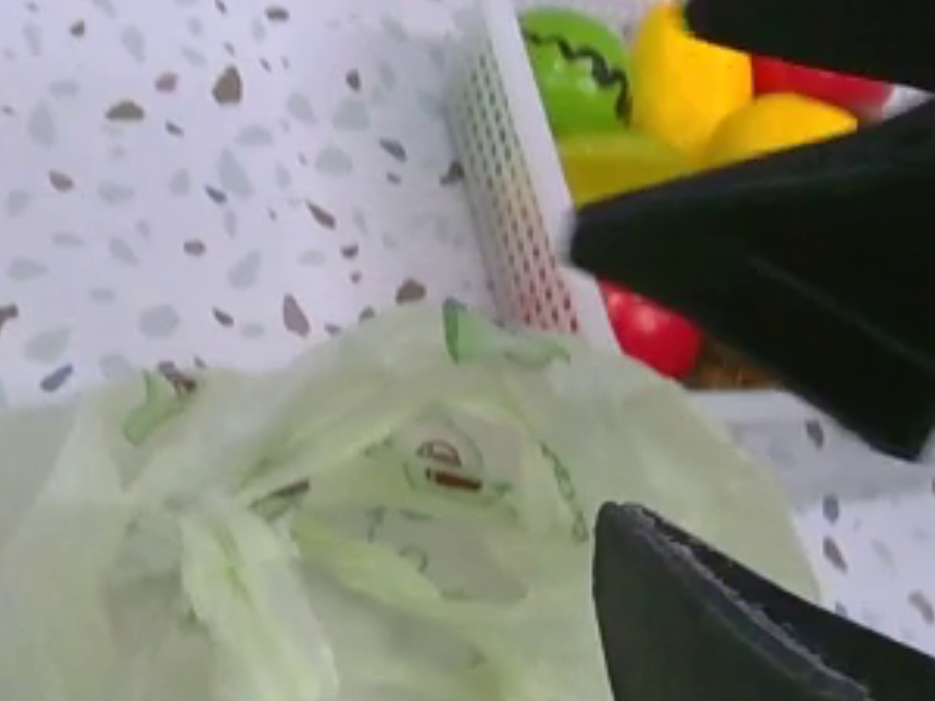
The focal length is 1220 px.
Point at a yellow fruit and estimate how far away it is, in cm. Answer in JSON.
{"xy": [777, 113], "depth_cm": 55.0}
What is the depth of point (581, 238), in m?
0.250
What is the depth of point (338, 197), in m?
0.597
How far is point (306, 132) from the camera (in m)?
0.606
